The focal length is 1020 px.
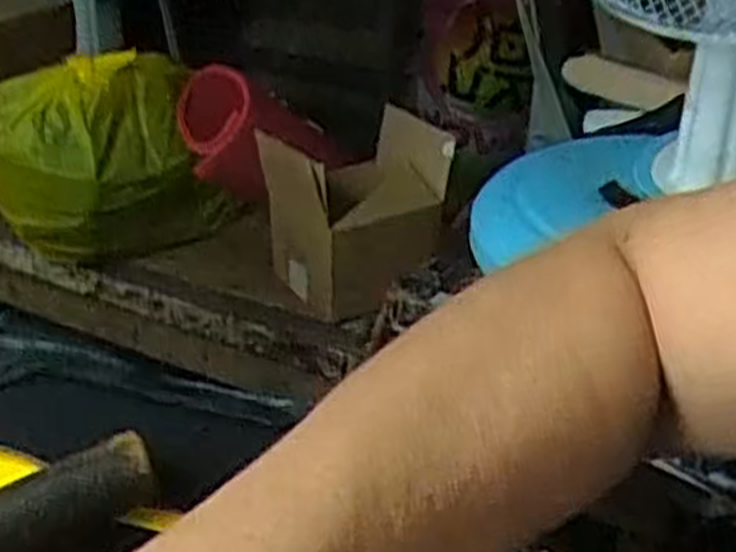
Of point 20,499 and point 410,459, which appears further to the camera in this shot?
point 20,499

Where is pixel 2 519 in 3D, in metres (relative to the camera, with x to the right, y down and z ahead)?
(-0.125, 0.083, 0.344)

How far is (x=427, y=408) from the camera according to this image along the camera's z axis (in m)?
0.27

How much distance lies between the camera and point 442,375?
0.923 feet

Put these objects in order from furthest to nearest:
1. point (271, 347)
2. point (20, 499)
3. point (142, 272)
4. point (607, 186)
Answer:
point (142, 272), point (271, 347), point (607, 186), point (20, 499)

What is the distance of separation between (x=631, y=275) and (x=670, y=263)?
0.01m

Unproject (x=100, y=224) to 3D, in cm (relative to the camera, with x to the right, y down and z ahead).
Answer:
(-28.8, -5.5, 108.8)

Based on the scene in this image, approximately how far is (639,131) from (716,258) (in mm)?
584

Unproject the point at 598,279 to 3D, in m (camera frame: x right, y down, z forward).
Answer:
(0.069, 0.001, 0.306)

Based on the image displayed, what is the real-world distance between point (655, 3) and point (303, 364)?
544 mm

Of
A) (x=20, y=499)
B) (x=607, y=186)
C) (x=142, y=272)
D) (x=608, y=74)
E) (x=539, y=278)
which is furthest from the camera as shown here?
(x=142, y=272)

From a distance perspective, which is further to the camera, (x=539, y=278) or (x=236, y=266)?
(x=236, y=266)

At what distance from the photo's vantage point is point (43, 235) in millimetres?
1138

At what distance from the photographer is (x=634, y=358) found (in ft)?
0.94

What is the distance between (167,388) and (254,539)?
19.7 centimetres

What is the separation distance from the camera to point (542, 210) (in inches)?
28.07

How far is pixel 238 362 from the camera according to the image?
105.7 centimetres

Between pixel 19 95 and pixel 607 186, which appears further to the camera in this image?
pixel 19 95

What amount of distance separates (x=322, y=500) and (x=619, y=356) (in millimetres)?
94

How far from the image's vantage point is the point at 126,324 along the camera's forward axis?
115.8 centimetres

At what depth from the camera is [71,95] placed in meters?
1.07

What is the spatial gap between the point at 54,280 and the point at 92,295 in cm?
7.8

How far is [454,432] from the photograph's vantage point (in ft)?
0.89
